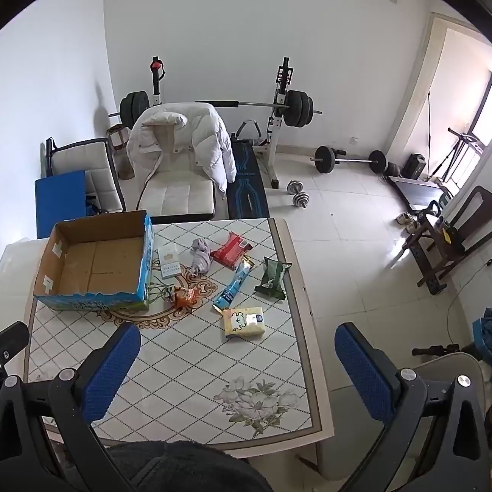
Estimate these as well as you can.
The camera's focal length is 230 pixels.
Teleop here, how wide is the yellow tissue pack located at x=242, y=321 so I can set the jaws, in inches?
3.7 inches
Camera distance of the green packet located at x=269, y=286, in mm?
599 millimeters
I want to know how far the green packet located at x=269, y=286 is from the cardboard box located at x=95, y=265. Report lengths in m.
0.529 meters
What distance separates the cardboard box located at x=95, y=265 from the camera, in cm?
62.5 centimeters
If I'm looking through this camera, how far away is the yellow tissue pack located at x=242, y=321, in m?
0.535 meters
